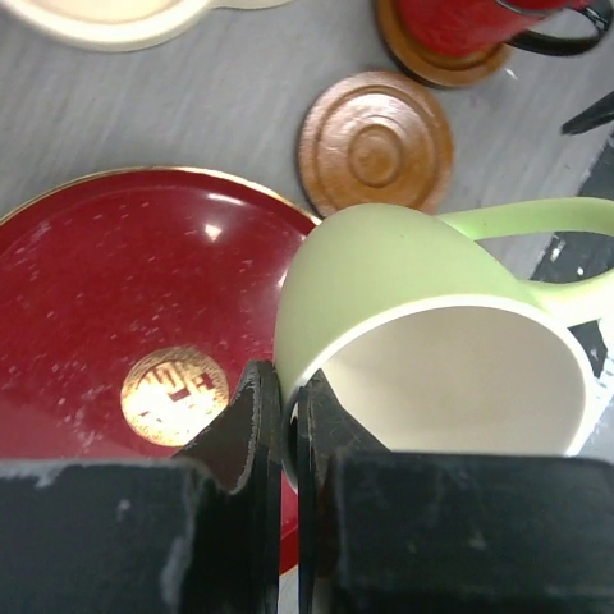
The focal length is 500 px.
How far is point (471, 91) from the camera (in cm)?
35.2
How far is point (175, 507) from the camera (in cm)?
3.2
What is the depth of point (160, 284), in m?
0.326
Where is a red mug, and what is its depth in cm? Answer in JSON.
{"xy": [457, 28], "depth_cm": 28.7}
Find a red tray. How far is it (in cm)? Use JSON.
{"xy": [96, 329], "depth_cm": 32.2}
